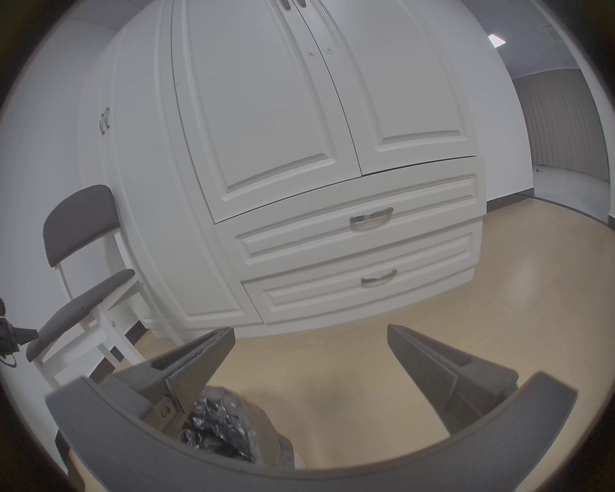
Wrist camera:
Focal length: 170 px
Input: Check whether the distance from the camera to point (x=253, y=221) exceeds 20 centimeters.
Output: Yep
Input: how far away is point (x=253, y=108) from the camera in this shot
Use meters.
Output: 0.313 meters
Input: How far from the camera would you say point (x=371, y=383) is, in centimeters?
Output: 32.1 centimeters
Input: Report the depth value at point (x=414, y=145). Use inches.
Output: 12.9 inches
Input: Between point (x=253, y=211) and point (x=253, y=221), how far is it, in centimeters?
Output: 2.6 centimeters
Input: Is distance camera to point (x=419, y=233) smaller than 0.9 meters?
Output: Yep
